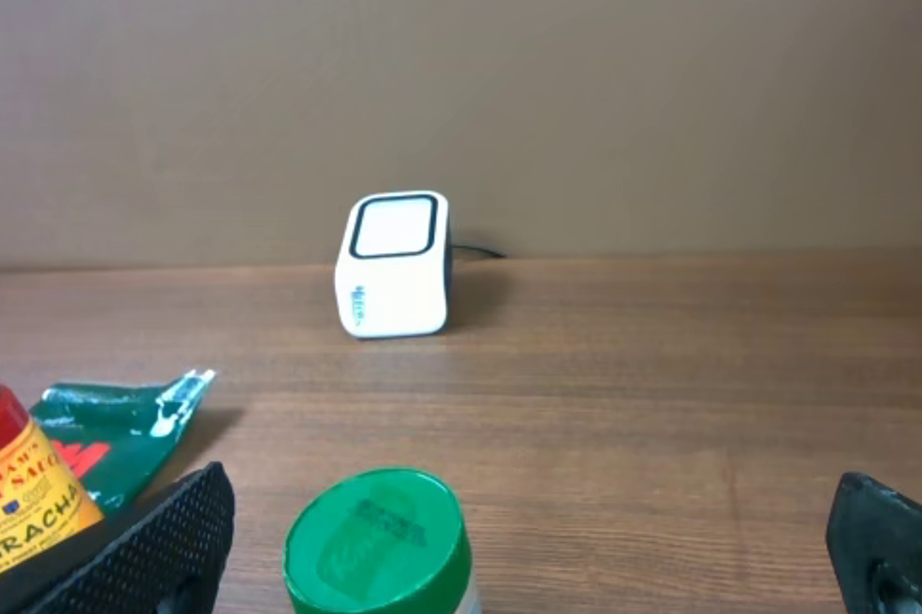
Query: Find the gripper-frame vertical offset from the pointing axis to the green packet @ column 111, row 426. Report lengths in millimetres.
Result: Shift 185mm down.
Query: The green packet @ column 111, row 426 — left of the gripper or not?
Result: yep
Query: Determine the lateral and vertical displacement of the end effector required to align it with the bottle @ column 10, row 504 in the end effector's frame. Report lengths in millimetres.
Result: Go 193mm to the left and 100mm down.
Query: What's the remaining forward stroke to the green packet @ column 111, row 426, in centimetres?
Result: I'd say 25cm.
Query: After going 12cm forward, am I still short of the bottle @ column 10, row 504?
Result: nope
